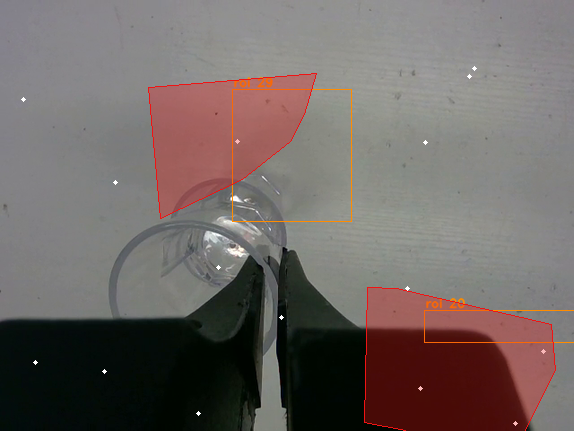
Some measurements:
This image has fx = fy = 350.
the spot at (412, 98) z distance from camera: 0.23 metres
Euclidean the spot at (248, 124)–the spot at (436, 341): 0.22 metres
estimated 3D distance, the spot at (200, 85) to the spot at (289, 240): 0.12 metres
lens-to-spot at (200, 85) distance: 0.23 metres
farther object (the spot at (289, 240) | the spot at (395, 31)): The spot at (289, 240)
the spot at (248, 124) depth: 0.24 metres
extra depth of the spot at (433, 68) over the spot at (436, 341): 0.19 metres
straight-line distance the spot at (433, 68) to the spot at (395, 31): 0.03 metres
